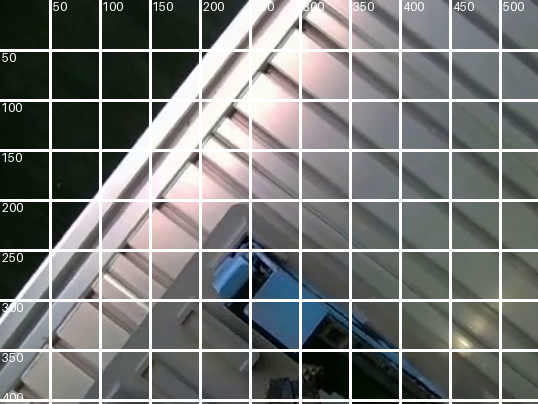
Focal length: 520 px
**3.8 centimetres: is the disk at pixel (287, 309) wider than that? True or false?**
false

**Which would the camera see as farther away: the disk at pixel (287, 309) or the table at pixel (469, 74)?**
the table

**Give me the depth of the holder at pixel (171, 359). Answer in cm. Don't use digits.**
thirty-four centimetres

